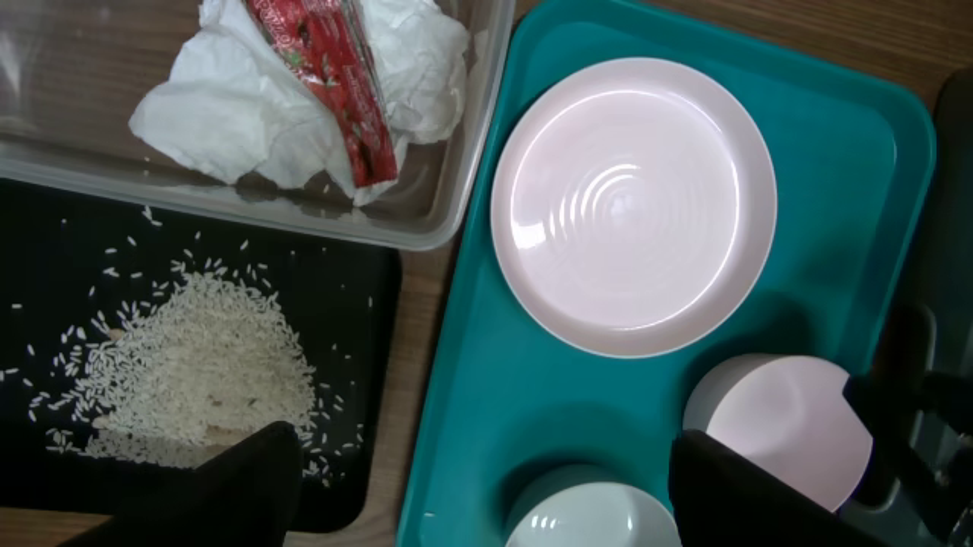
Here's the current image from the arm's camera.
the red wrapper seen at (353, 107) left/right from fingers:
0.07m left
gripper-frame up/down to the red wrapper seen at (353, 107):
0.04m up
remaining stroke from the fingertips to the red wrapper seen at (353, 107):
0.21m
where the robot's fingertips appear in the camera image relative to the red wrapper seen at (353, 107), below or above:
below
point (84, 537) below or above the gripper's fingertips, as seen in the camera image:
below
